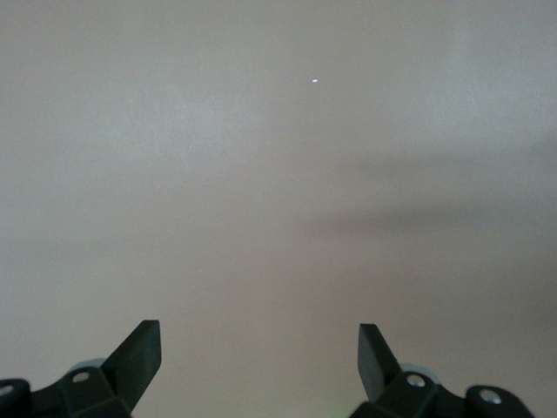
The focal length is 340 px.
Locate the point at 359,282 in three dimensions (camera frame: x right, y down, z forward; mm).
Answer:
(143, 129, 621)

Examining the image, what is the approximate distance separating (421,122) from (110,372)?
571 mm

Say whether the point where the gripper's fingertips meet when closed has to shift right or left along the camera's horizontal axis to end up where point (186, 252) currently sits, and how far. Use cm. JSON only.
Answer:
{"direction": "left", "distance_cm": 16.3}

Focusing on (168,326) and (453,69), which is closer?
(453,69)

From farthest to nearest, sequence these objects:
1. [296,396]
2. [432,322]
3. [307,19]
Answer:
[296,396]
[432,322]
[307,19]

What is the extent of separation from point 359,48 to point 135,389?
559 millimetres

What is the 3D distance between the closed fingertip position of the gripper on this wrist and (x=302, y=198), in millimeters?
439

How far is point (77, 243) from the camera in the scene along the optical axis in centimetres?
62.1

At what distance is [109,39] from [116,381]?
0.594 m

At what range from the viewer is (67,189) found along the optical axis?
1.970 ft

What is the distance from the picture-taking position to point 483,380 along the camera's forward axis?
0.655 metres

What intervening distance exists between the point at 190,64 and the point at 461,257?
1.899ft

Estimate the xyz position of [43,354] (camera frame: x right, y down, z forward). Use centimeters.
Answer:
(-47.8, 28.6, 67.2)

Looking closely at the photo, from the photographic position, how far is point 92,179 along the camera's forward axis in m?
0.596

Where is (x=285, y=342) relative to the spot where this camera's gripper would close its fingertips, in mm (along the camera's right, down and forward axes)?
(18, 189, 487)

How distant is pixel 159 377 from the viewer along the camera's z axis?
676 mm

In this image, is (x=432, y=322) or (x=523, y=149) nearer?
(x=523, y=149)

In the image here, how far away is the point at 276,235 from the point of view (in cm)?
60.7

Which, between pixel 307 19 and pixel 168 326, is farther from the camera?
pixel 168 326

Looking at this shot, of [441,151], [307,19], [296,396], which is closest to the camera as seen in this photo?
[307,19]

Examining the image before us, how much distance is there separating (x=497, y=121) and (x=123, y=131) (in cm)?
63.2

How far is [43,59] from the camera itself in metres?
0.556

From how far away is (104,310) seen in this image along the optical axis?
0.648 m

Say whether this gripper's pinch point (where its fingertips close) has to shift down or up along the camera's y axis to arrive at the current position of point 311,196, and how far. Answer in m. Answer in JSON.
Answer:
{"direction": "up", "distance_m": 0.091}

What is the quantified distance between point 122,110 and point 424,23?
0.514m

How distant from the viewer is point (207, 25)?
0.539 m

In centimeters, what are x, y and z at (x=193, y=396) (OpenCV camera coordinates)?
(-17.8, 37.5, 68.3)
